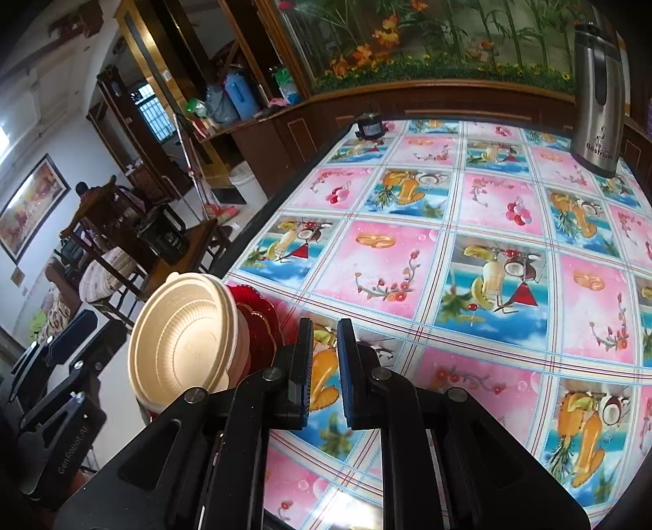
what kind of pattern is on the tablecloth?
pink and blue squares with printed pictures
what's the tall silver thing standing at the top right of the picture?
a metal thermos or flask
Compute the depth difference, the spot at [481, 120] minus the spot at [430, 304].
20.6 centimeters.
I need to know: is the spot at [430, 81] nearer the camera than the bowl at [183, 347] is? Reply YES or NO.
NO.
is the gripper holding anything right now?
no, its jaws are open and there's nothing between them but the tablecloth in view.
